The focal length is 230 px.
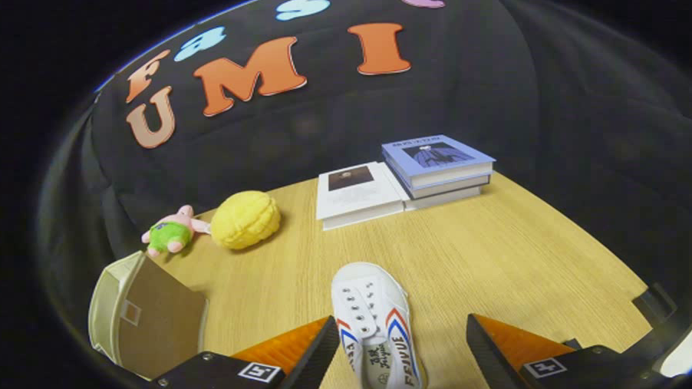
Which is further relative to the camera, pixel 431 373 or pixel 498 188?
pixel 498 188

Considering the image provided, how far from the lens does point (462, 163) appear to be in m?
0.364

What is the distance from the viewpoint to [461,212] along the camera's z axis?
354 mm

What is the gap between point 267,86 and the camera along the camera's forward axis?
606 mm

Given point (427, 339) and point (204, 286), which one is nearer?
point (427, 339)

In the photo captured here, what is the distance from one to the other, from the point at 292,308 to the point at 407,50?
0.703 m

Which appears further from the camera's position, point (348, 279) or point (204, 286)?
point (204, 286)

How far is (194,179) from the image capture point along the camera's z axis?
2.338 ft

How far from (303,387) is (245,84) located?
73.0 cm

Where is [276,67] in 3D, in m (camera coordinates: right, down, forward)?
(-0.215, -0.377, 0.582)

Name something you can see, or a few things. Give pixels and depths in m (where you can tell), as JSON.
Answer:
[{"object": "wooden table", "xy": [518, 271], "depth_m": 0.216}, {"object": "white shoe", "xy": [377, 330], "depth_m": 0.183}, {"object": "storage box", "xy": [145, 317]}]

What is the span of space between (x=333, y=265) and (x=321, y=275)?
0.078 feet

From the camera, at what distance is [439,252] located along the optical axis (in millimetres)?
289

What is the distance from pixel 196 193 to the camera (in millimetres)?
737

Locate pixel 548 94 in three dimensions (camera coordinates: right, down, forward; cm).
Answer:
(72.5, -43.3, 56.0)

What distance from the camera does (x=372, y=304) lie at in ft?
0.692

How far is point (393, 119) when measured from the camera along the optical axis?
669 millimetres

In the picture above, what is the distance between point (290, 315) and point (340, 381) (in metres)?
0.113
